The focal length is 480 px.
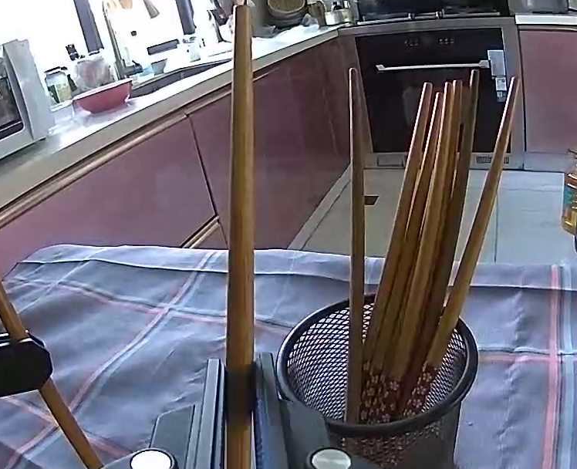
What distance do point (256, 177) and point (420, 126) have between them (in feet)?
4.44

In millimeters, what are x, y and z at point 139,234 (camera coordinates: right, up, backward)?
(-335, 0, -1032)

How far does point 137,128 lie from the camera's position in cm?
103.5

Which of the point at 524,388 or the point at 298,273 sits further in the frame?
the point at 298,273

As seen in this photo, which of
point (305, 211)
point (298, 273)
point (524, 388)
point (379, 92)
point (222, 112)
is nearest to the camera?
point (524, 388)

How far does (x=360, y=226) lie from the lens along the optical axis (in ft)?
0.76

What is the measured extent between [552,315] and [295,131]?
5.331 ft

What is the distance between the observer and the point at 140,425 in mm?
301

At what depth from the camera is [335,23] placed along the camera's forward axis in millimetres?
2448

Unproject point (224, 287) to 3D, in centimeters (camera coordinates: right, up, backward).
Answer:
(-6.0, -4.9, -43.5)

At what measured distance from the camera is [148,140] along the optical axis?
1055mm

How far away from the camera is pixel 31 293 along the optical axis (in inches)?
19.03

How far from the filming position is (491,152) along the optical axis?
88.44 inches

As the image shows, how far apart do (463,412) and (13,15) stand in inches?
68.12

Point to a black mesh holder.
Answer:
(427, 460)

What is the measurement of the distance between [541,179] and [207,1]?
74.41 inches

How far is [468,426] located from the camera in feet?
0.84

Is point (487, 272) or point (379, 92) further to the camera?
point (379, 92)
